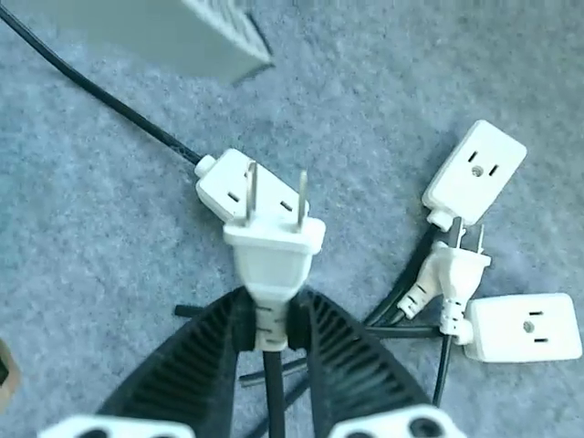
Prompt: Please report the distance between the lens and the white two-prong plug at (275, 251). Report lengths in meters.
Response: 0.107

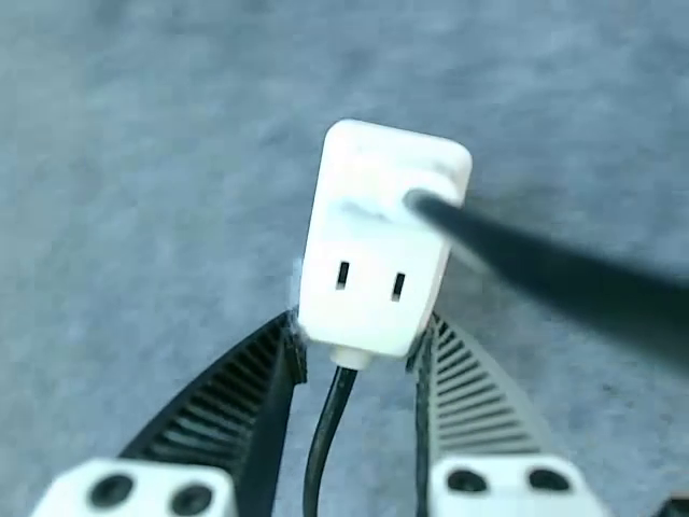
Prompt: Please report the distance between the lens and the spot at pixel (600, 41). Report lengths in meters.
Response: 0.120

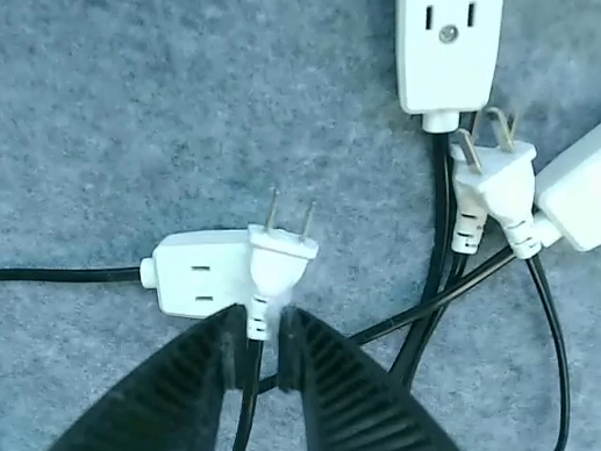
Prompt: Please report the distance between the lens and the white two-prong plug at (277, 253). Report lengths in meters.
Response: 0.164

